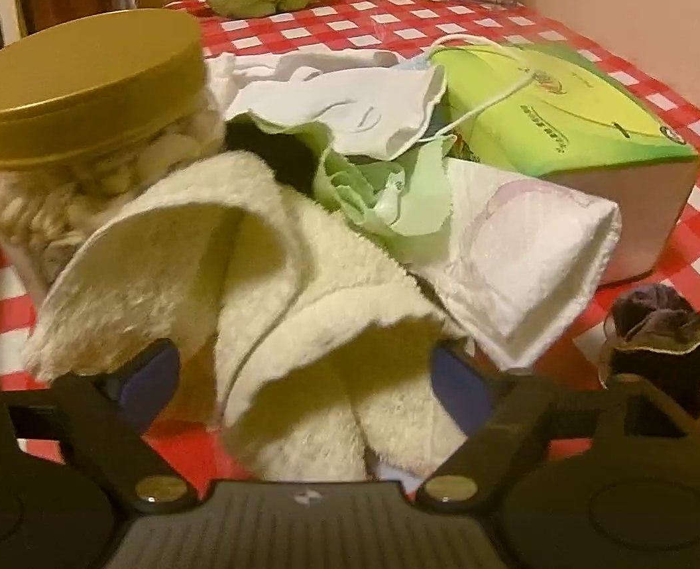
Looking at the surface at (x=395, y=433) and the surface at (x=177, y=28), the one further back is the surface at (x=395, y=433).
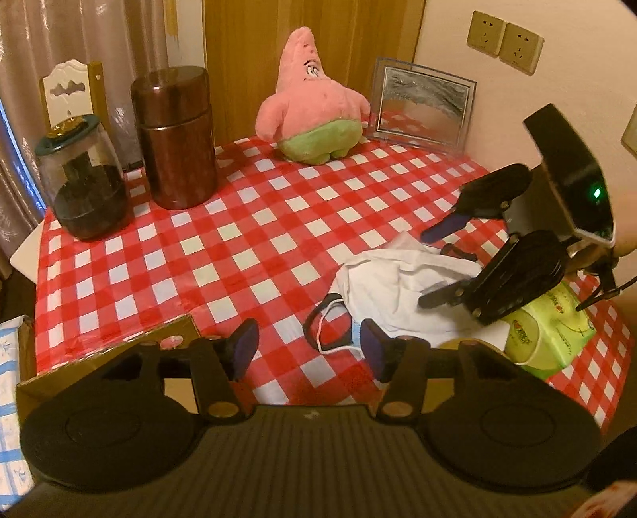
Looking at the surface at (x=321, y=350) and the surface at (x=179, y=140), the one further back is the surface at (x=179, y=140).
